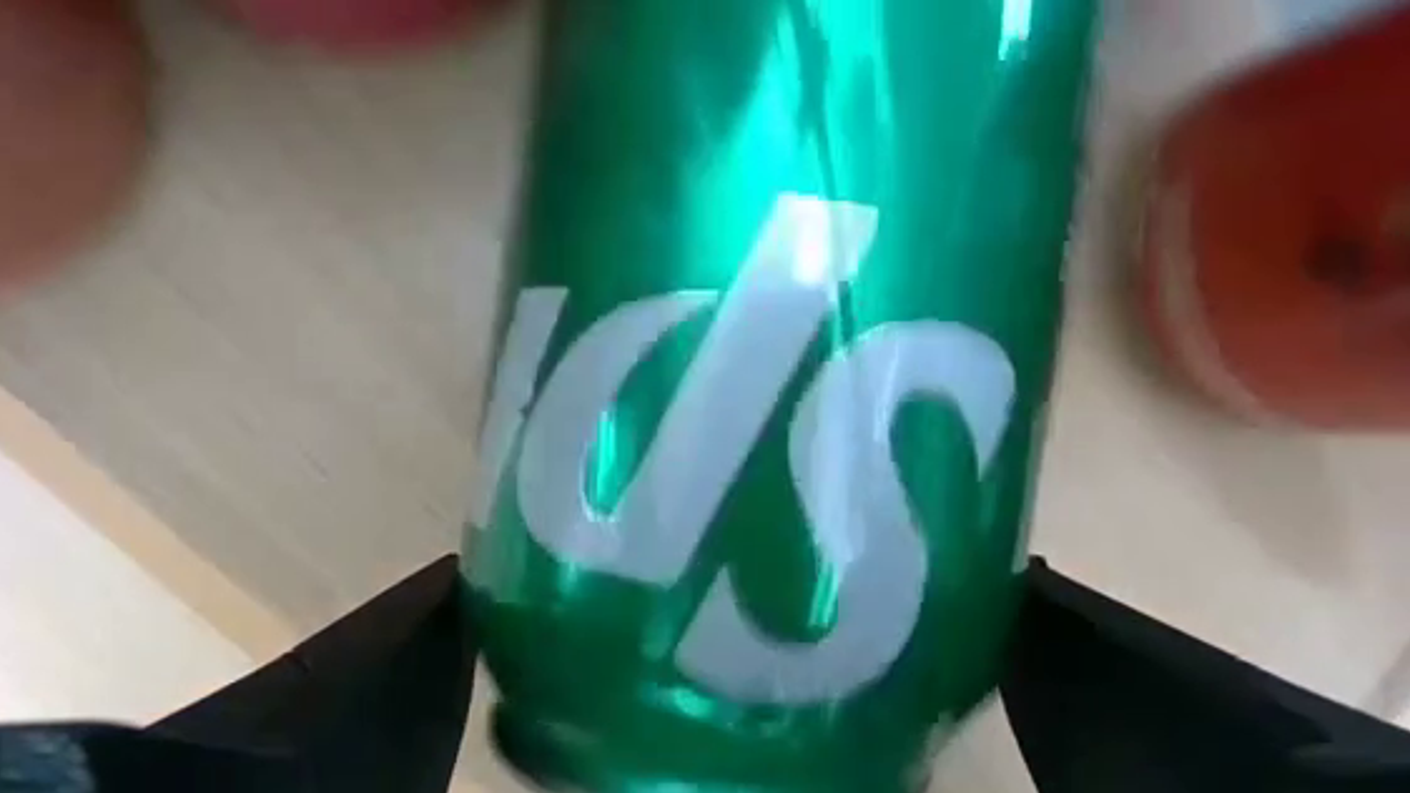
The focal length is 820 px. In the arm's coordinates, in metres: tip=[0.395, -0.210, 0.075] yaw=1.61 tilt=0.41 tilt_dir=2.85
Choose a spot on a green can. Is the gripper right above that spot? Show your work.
Green can: at (771, 377)
Going straight down, the gripper lands at: (744, 595)
Gap right in the image ~ -0.006 m, after correcting for the viewing angle (in raw pixels, the point is right of the landing spot)
Gap up in the image ~ 0.024 m
Image right, in the arm's axes = (cos(yaw), sin(yaw)) = (cos(1.61), sin(1.61)) = (-0.039, 0.999)
Image up, in the arm's axes = (-sin(yaw), cos(yaw)) = (-0.999, -0.039)
Move = gap right * image right + gap up * image up = -0.006 * (-0.039, 0.999) + 0.024 * (-0.999, -0.039) = (-0.024, -0.007) m
Target = tip + move = (0.395, -0.210) + (-0.024, -0.007) = (0.371, -0.217) m
Length of the move = sqrt((-0.024)**2 + (-0.007)**2) = 0.025 m
Lined up (within 0.02 m)? 0.025 >= 0.02, so no
